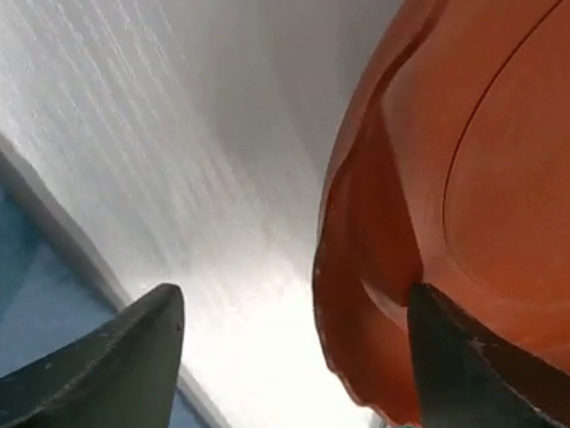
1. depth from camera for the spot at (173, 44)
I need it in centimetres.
12.2 centimetres.
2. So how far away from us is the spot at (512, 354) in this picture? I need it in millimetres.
100 millimetres.
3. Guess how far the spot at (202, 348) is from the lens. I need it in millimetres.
172 millimetres.
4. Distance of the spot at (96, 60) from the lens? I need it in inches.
4.8 inches.
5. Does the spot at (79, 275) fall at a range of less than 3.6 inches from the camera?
No.
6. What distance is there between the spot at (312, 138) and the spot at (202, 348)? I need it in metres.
0.069 metres.
